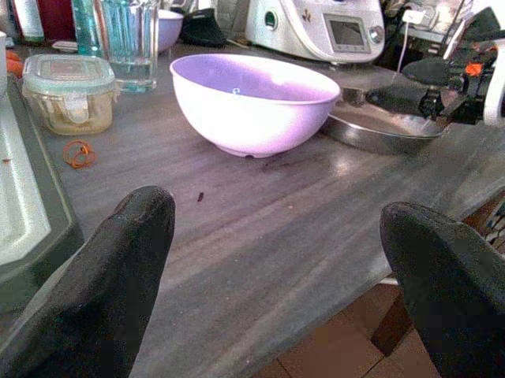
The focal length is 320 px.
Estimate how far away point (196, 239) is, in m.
0.19
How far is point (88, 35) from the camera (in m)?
0.38
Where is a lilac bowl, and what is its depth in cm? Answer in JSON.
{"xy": [256, 106], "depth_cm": 21.9}
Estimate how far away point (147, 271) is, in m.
0.08
